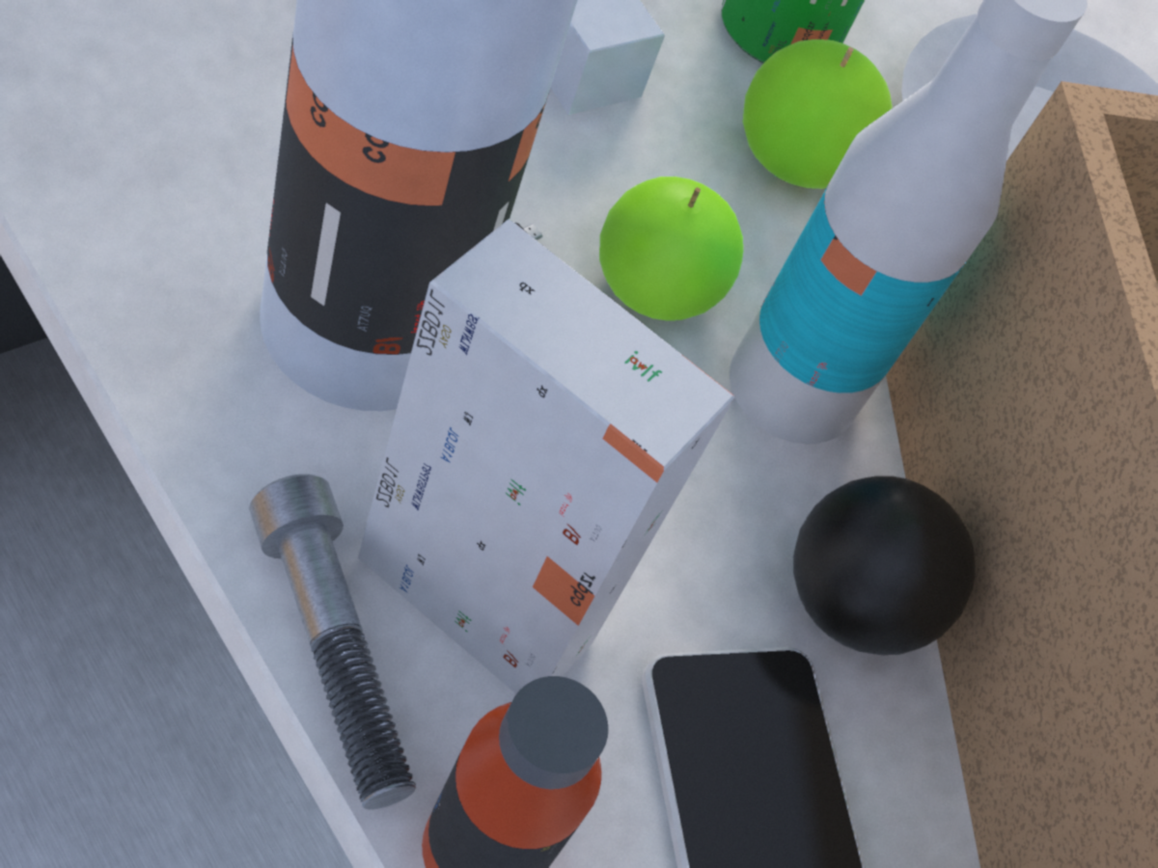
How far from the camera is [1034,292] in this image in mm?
583

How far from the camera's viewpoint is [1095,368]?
21.18 inches

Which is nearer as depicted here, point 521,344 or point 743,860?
point 521,344

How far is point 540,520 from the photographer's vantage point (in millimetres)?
493

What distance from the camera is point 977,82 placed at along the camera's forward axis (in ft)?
1.71

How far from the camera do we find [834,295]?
0.60 m

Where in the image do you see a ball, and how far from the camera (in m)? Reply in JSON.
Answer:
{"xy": [884, 565], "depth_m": 0.573}

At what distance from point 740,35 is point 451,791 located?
1.487 feet

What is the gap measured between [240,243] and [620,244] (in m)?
0.16

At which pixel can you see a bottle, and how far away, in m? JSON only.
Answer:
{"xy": [894, 228], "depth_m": 0.561}

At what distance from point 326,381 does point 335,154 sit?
0.409ft

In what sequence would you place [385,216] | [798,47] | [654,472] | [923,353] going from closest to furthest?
1. [654,472]
2. [385,216]
3. [923,353]
4. [798,47]

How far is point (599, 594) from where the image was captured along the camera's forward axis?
1.669 feet

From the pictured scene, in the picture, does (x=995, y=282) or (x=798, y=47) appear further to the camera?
(x=798, y=47)

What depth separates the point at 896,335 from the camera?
0.61 metres

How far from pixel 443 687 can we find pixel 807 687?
140mm

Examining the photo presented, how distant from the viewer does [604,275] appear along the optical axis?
67.5 centimetres

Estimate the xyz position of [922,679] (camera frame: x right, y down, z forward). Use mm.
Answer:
(137, 98, 625)

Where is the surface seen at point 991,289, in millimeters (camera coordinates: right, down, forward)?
(163, -57, 616)
